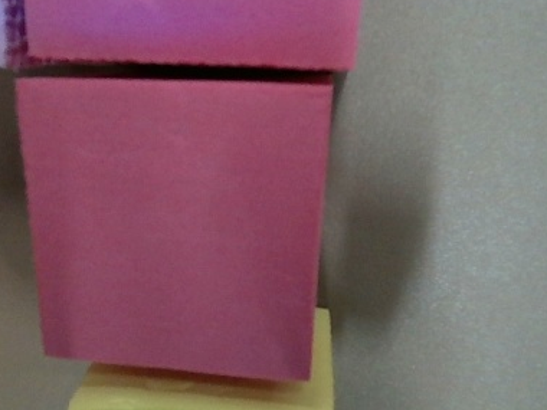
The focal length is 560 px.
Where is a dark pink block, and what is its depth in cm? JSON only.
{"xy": [177, 190], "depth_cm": 10.5}
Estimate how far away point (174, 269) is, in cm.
11.1
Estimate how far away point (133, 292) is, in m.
0.11
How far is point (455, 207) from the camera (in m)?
0.16
